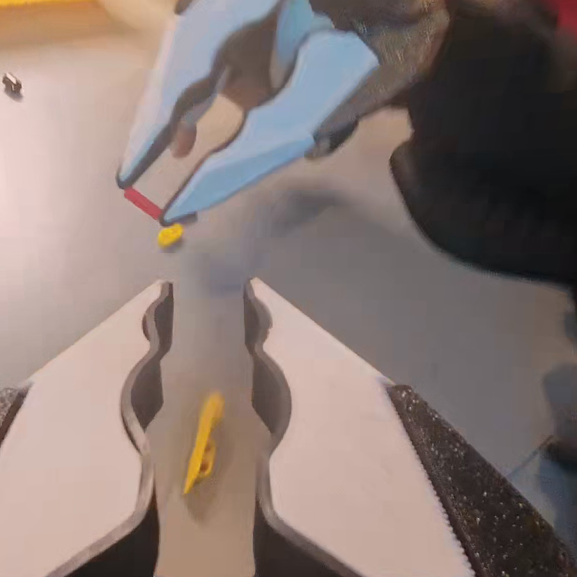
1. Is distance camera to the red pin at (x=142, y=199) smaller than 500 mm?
yes
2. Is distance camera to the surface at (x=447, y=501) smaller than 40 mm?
no
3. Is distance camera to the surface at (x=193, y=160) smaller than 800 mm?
yes
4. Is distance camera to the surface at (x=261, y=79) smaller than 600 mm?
yes
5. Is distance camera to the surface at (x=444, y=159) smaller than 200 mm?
no
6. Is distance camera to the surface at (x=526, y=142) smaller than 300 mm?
no
